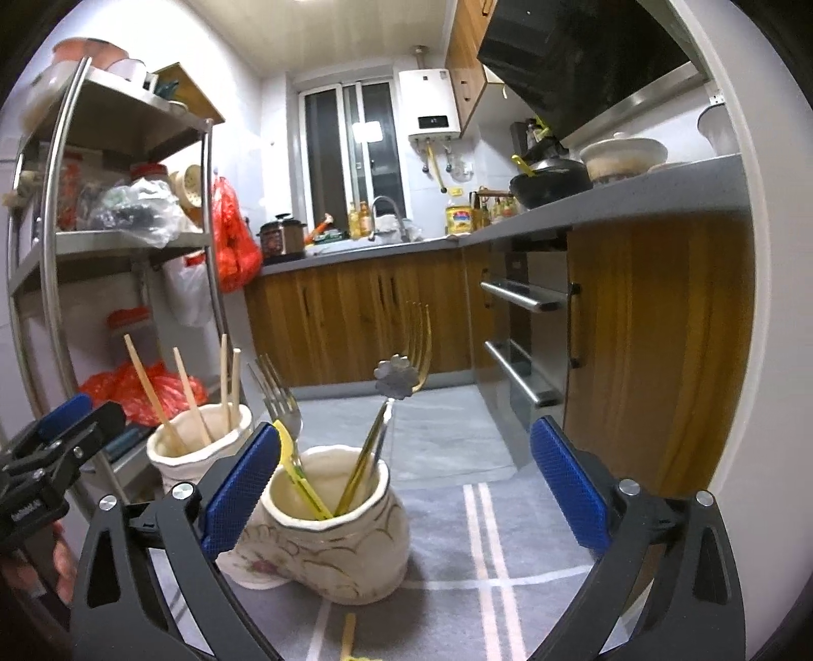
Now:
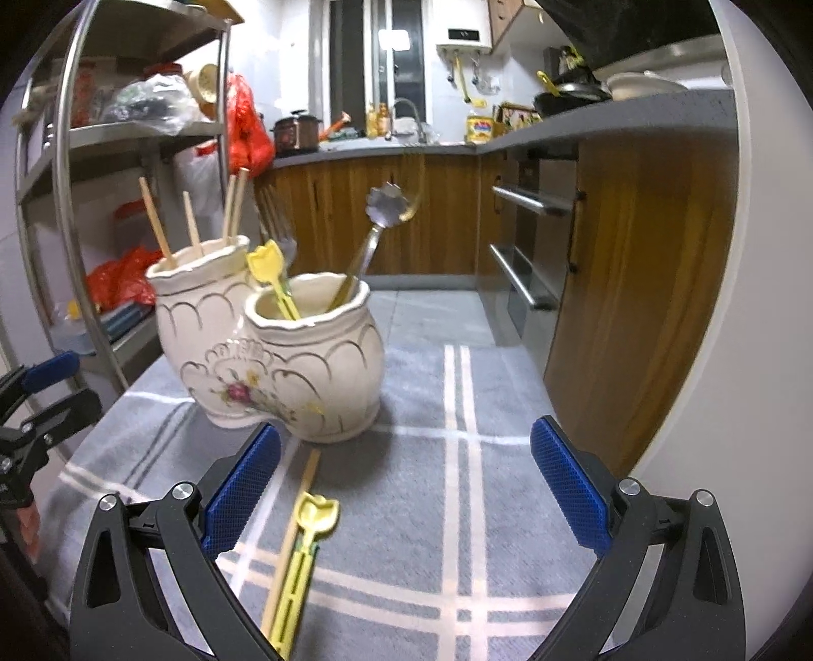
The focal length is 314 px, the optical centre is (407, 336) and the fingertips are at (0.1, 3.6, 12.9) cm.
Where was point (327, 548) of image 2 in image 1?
out of view
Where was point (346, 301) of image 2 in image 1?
[366, 483]
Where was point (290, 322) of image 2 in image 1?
[317, 522]
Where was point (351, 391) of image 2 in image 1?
[382, 568]
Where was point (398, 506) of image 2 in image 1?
[441, 657]
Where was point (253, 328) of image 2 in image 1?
[276, 523]
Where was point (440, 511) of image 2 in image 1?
[483, 656]
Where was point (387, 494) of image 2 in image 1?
[430, 649]
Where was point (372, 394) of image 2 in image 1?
[402, 563]
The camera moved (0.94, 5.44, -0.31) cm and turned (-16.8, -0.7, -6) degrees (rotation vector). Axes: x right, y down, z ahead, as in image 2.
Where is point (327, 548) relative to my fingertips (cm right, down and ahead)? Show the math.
Same point in image 1: out of view, so can't triangulate
Depth ~ 13.9 cm
Right of the camera ~ -4.4 cm
Down from the camera ~ 11.6 cm
Offset = (right, down, depth) - fingertips = (-4.4, 11.6, 13.9) - (0.1, 3.6, 12.9) = (-4.5, 8.0, 1.0) cm
If I closed now, would that point be between the fingertips? no
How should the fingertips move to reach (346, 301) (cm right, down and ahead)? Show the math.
Same point in image 1: (366, 483)
Lens distortion: too large to triangulate
Depth ~ 20.6 cm
Right of the camera = (x - centre x) * depth / focal length = (346 - 407) * 20.6 / 314 = -4.0 cm
Down from the camera = (y - centre y) * depth / focal length = (301 - 336) * 20.6 / 314 = -2.3 cm
Offset = (right, down, depth) - fingertips = (-4.0, -2.3, 20.6) - (0.1, 3.6, 12.9) = (-4.1, -5.9, 7.7) cm
If I closed now, would that point be between the fingertips? no
